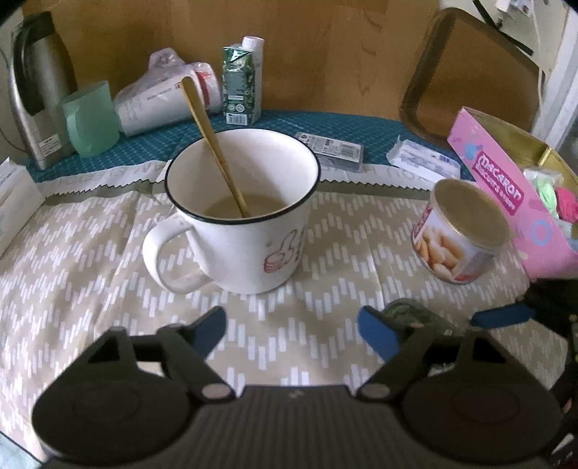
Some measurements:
The mug near (x=241, y=252) and the spot at pixel (x=465, y=289): which one is nearer to the camera? -> the mug near (x=241, y=252)
Depth of the spot at pixel (x=361, y=122) from the viewer? -> ~40.2 centimetres
Tell me the distance from the viewpoint to the spot at pixel (x=362, y=165). -> ~31.1 centimetres
Report the depth value at the spot at pixel (x=321, y=287). -> ~20.6 centimetres
What's the distance to the spot at pixel (x=260, y=67) from the camera position? -> ~31.0 centimetres
